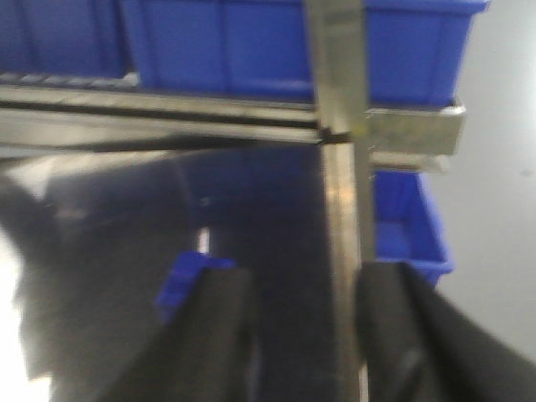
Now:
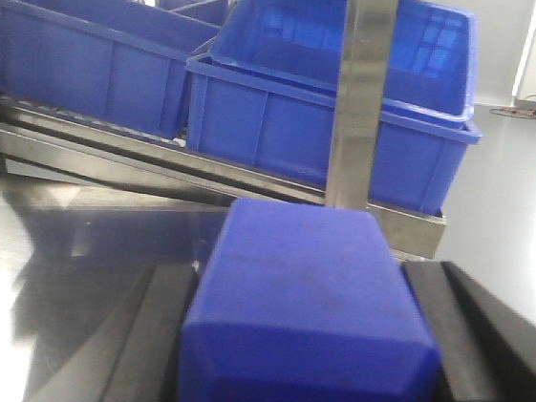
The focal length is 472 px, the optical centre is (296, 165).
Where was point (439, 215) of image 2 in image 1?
[453, 104]
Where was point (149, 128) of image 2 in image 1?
[90, 71]
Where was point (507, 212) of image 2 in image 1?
[502, 71]
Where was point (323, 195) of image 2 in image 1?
[315, 110]
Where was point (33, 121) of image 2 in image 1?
out of view
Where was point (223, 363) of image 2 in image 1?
out of view
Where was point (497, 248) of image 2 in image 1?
[497, 112]
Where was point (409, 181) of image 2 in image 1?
[410, 73]
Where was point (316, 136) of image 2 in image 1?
[290, 41]
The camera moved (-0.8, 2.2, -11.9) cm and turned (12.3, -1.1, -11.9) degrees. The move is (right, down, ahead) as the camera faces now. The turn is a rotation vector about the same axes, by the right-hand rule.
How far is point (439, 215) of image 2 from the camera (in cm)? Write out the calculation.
Same point in image 1: (453, 104)
Lens distortion: small
Without the rotation = (453, 104) rotated by (-12.3, 1.1, 11.9) degrees = (462, 240)
Disparity in y = 240 - 215 = 25 px
Pixels from centre = 240 - 165 = 75 px
Depth = (focal length * move down - pixels from centre * move ahead) / disparity = (472 * 2.2 - 75 * (-11.9)) / 25 = (1038.4 - (-892.5)) / 25 = 1930.9 / 25 = 77.2 cm
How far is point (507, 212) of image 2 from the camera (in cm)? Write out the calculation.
Same point in image 1: (502, 71)
Lens distortion: small
Without the rotation = (502, 71) rotated by (-12.3, 1.1, 11.9) degrees = (515, 218)
Disparity in x = 515 - 507 = 8 px, too small to triangulate
Estimated depth: about 261.4 cm
